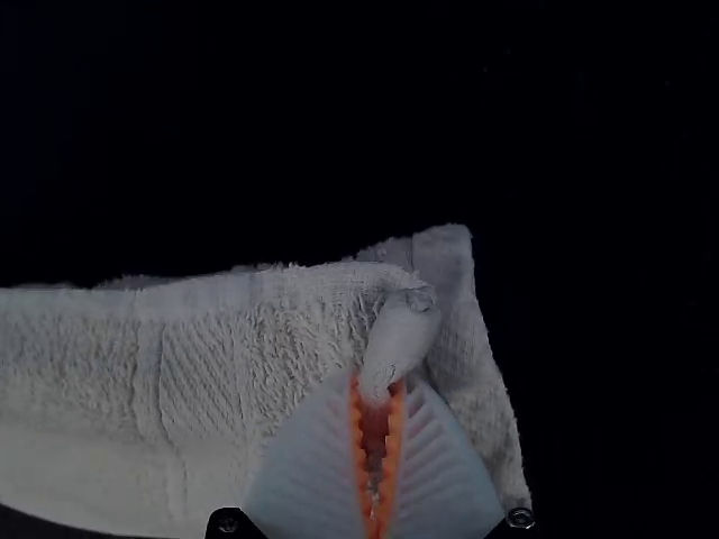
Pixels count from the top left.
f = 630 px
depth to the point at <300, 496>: 10.6 centimetres
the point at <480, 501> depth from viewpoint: 10.4 centimetres
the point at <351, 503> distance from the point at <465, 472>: 2.2 centimetres
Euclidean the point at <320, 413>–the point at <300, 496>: 2.0 centimetres
